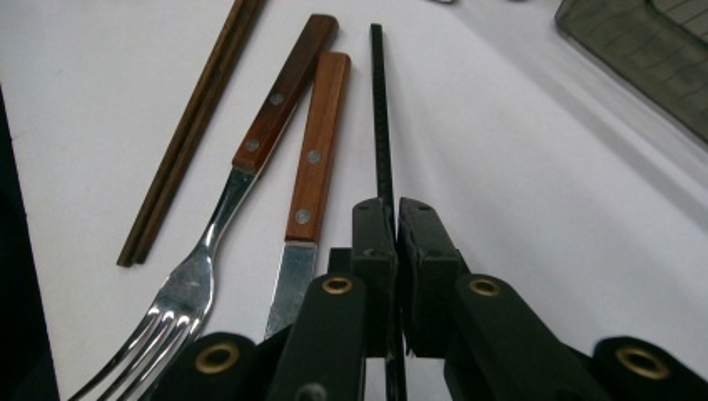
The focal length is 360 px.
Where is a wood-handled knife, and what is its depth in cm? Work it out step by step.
Location: (308, 204)
Edge pixels: (292, 193), (327, 199)
Span in pixels = √((327 − 292)² + (199 − 193)²) = 36 px
Physical span ≈ 1.4 cm
Distance from the camera = focal length × physical span / span in pixels = 360 × 1.4 / 36 = 14.0 cm
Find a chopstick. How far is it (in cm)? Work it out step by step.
Location: (232, 37)
Edge pixels: (177, 126), (201, 137)
Span in pixels = √((201 − 177)² + (137 − 126)²) = 26 px
Physical span ≈ 1.3 cm
Distance from the camera = focal length × physical span / span in pixels = 360 × 1.3 / 26 = 18.0 cm
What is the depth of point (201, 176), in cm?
16.5
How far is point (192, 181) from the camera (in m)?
0.16
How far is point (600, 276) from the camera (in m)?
0.13
